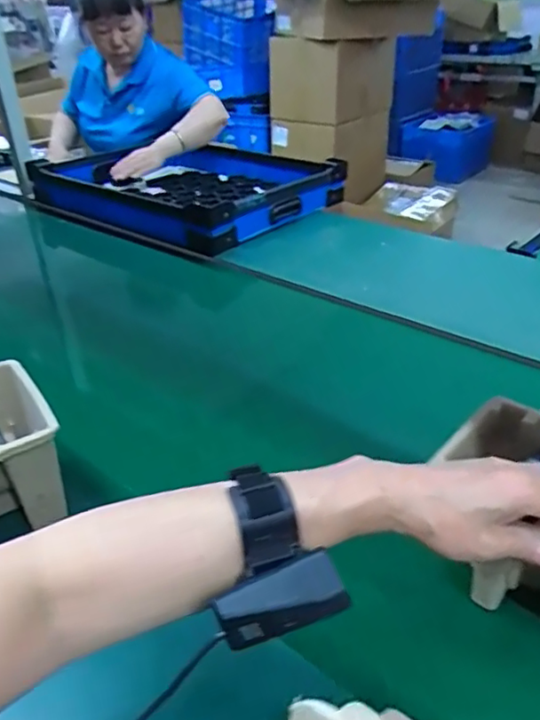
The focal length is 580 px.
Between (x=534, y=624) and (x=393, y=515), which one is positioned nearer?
(x=393, y=515)

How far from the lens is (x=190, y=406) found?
5.709 ft

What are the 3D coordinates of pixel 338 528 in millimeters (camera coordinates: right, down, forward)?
(41, 101, 345)

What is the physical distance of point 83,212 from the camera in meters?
1.316

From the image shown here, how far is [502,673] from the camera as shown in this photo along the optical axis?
0.434 metres

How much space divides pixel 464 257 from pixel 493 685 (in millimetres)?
833

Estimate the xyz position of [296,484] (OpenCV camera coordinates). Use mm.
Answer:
(16, 77, 356)

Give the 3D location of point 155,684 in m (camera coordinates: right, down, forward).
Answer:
(-0.080, 0.228, 0.405)

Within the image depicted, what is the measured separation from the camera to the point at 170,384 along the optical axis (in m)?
1.700

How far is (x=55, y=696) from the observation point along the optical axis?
403 mm

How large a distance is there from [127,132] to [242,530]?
5.208 ft

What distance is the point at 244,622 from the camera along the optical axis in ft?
0.997

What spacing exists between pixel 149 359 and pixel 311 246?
2.351 ft

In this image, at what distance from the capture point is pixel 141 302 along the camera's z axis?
4.805 ft

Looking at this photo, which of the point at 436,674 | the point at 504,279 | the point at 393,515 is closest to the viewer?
the point at 393,515

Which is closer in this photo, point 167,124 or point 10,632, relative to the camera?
point 10,632

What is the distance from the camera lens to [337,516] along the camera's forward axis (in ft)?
1.121

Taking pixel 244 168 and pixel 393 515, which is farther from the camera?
pixel 244 168

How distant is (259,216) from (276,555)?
92.7cm

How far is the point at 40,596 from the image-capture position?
29.3cm

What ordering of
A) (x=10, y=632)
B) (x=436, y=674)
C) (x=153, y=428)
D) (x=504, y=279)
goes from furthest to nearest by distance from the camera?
(x=153, y=428), (x=504, y=279), (x=436, y=674), (x=10, y=632)

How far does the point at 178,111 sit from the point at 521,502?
4.874ft

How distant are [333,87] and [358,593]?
2.551 meters
